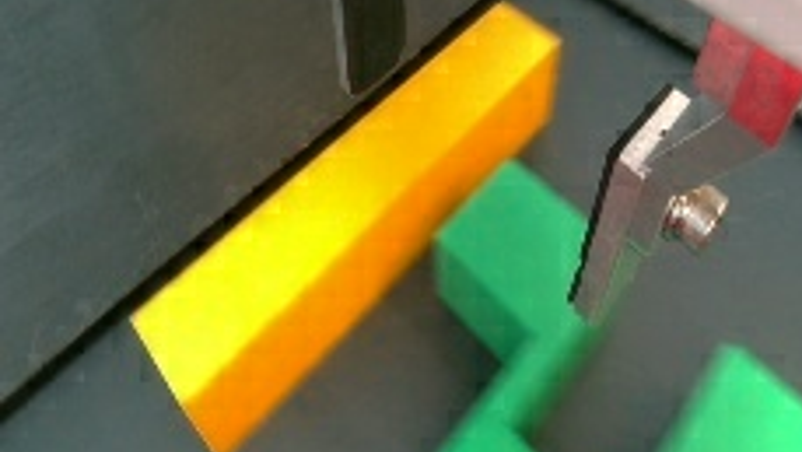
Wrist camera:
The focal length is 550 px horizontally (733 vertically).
Operator: Give the depth of the yellow bar relative to the camera. [centimeters] Roughly is fine.
Robot: About 19 centimetres from the camera.
Operator: Let me know the length of the yellow bar. [centimeters] Roughly is fine.
Robot: Best guess, 20 centimetres.
